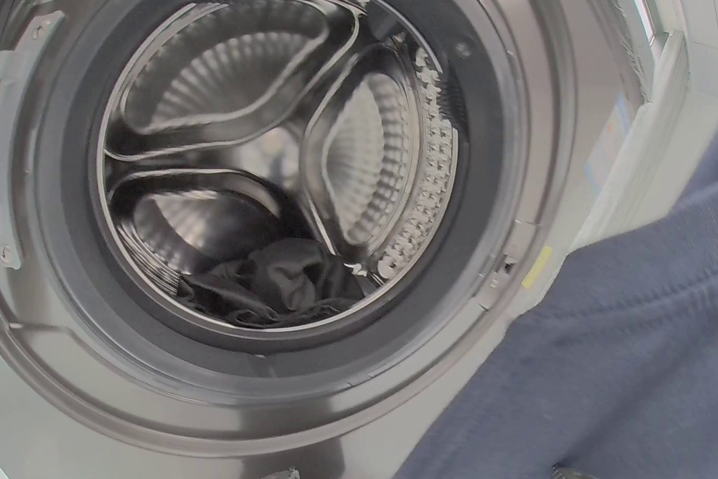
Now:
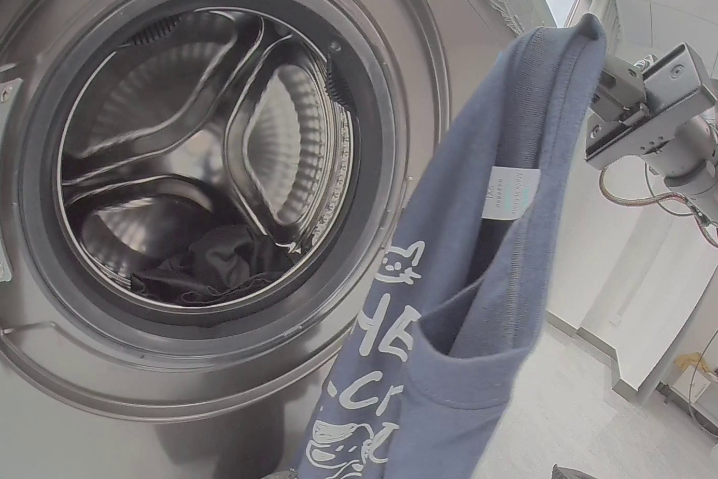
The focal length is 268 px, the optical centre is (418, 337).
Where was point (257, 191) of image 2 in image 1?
[330, 204]
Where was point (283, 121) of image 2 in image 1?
[363, 134]
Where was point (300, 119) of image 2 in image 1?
[384, 134]
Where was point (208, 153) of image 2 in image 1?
[282, 154]
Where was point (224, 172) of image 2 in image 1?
[298, 178]
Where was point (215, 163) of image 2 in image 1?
[289, 167]
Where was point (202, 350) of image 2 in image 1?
[252, 388]
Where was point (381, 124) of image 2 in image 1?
[504, 154]
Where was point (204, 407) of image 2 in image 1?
[243, 446]
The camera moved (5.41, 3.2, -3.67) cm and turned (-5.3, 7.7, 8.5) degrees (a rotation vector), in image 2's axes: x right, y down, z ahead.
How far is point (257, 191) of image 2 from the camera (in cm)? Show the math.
In image 1: (330, 204)
Lens distortion: too large to triangulate
Depth ≈ 39.2 cm
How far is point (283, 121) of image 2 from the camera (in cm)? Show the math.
In image 1: (363, 134)
Lens distortion: too large to triangulate
Depth ≈ 35.2 cm
